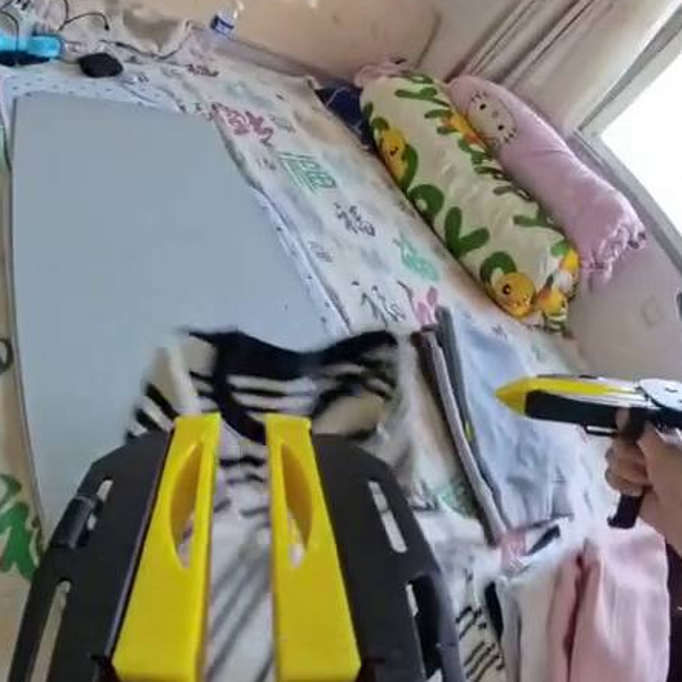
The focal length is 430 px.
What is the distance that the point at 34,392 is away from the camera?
1.125 ft

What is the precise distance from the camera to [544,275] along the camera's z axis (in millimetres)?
1132

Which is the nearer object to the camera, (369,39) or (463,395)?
(463,395)

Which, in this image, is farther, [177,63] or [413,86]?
[413,86]

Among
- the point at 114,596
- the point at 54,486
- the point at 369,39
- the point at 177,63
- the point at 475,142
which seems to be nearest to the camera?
the point at 114,596

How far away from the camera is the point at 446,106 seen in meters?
1.382

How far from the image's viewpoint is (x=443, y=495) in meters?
0.614

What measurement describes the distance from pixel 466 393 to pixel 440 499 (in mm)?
195

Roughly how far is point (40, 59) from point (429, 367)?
108.9 cm

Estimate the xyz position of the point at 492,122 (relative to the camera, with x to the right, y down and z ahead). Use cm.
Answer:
(52.1, -72.6, 133.5)

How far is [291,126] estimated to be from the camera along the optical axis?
115.5 centimetres

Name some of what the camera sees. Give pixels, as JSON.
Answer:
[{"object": "striped shirt", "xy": [271, 380]}]

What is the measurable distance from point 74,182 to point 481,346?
768 mm

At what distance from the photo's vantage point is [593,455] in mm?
1144

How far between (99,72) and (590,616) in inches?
54.05

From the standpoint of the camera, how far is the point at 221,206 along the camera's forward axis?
2.344 ft

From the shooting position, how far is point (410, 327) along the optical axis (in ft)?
2.698

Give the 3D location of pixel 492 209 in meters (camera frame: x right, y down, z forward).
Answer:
(0.438, -0.378, 1.203)
